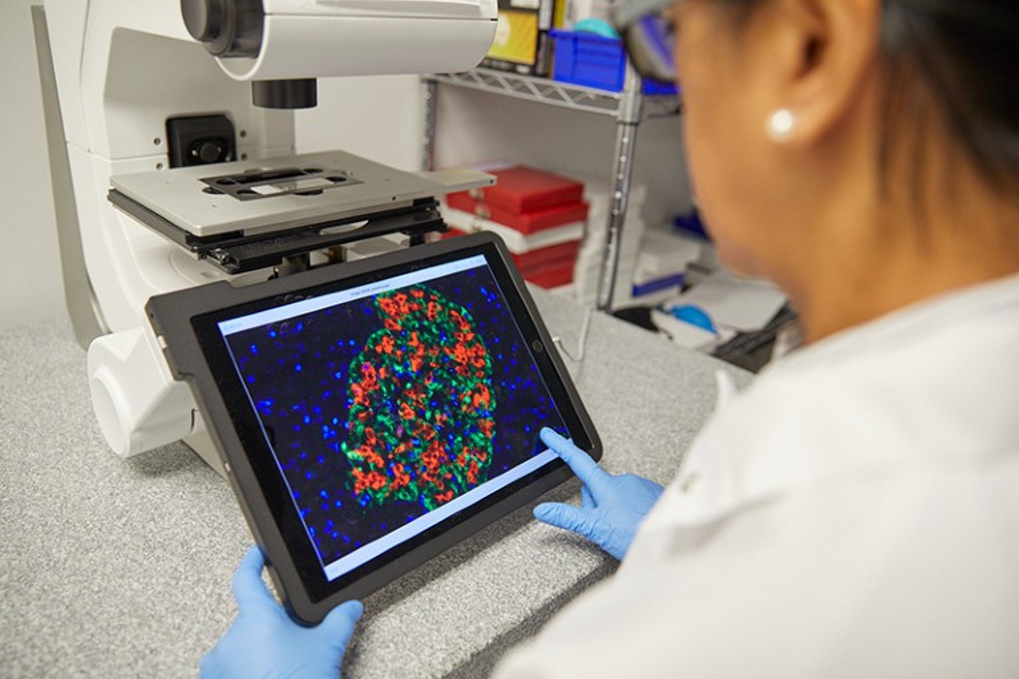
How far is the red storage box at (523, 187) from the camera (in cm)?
160.5
